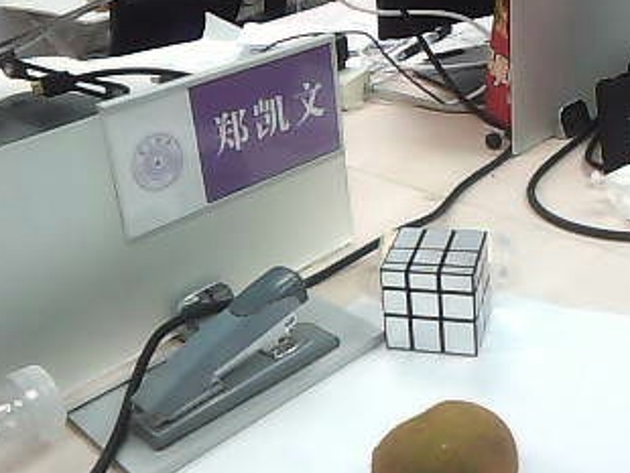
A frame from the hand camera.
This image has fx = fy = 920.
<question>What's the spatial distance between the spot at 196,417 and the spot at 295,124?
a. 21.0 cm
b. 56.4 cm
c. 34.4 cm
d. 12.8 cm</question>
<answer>a</answer>
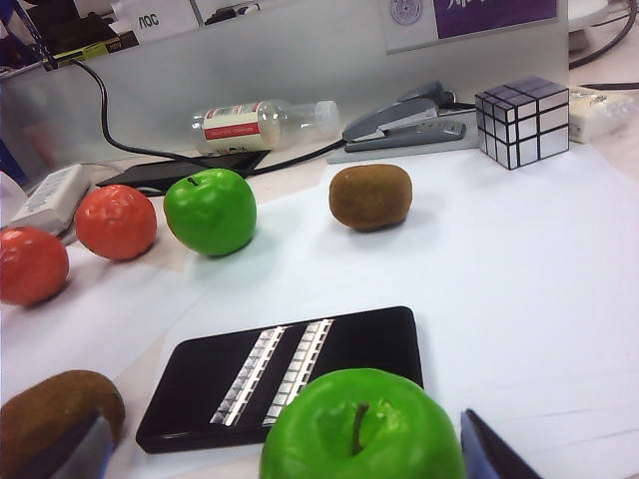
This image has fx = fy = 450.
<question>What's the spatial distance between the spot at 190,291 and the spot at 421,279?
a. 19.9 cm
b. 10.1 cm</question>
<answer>a</answer>
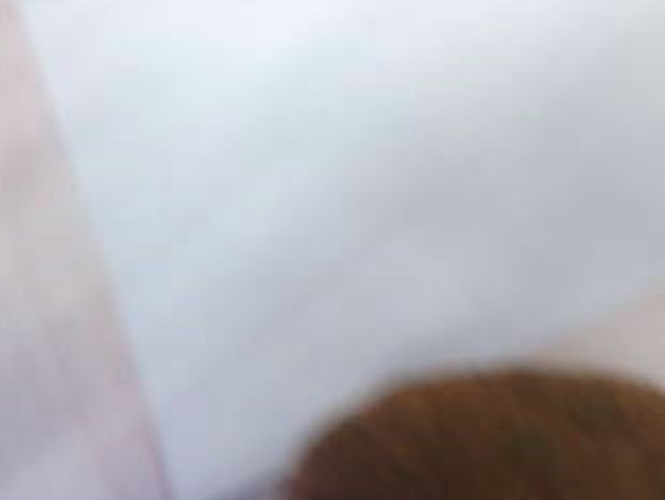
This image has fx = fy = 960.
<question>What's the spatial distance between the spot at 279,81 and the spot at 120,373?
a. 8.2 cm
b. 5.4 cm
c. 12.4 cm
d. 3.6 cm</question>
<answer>a</answer>
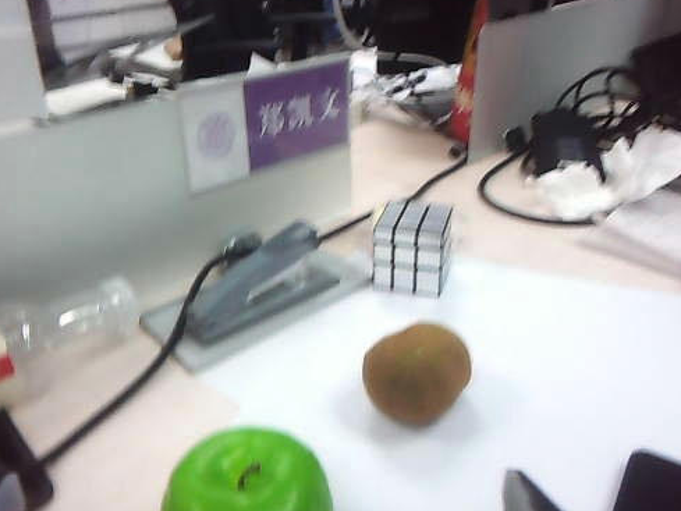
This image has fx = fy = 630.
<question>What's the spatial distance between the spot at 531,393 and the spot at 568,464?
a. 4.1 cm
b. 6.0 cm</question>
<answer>b</answer>
